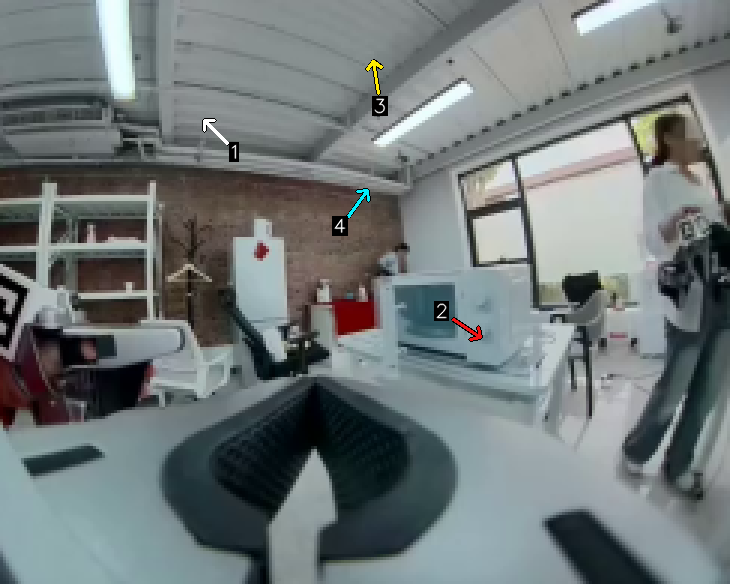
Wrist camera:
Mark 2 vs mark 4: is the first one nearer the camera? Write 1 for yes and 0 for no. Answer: 1
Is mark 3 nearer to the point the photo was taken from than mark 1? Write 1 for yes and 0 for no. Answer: 1
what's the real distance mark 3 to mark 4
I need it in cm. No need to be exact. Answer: About 221 cm.
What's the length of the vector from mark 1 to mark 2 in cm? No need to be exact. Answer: About 296 cm.
